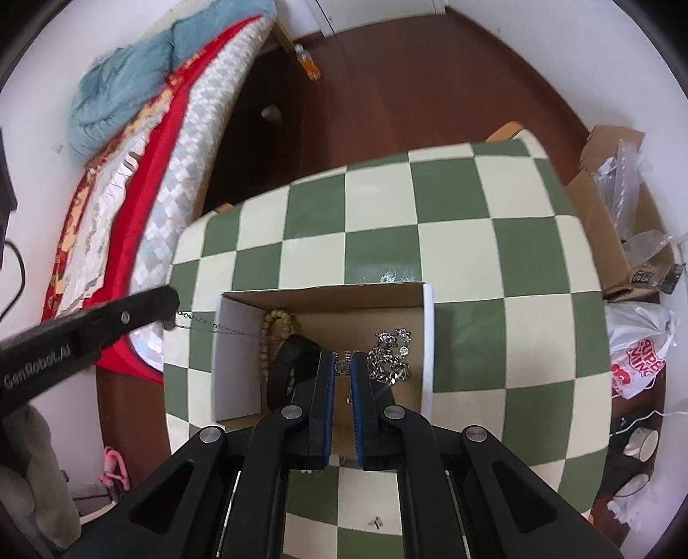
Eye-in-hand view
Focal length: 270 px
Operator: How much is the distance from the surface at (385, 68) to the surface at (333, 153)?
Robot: Around 61.2 cm.
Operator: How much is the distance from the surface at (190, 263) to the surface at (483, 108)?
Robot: Around 103.9 cm.
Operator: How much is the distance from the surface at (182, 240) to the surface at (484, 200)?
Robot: Around 42.2 cm.
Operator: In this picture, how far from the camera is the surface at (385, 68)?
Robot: Around 90.6 cm.
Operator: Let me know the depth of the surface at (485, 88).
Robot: Around 70.9 cm.
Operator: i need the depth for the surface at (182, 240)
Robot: Around 36.8 cm.
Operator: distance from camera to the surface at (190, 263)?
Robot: Around 34.5 cm.
